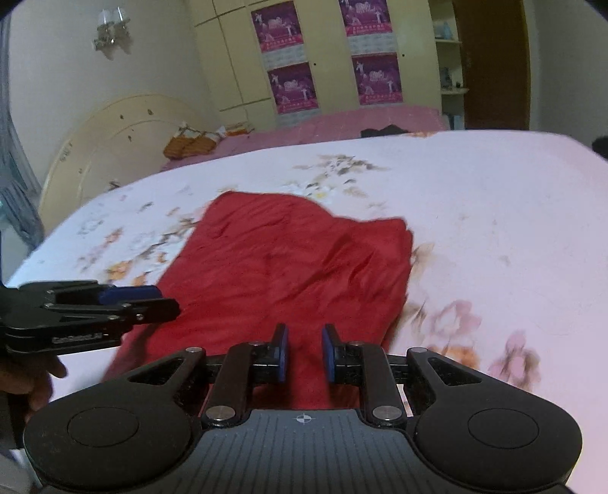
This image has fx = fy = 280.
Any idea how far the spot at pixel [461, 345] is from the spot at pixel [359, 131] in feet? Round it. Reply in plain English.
The estimated distance from the spot at pixel [359, 131] to the spot at pixel [461, 345] is 5 feet.
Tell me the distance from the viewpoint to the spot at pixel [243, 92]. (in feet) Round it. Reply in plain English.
The z-distance from the camera to the spot at pixel [243, 92] is 7 feet.
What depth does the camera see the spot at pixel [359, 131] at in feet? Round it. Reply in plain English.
Looking through the camera, the spot at pixel [359, 131] is about 5 feet away.
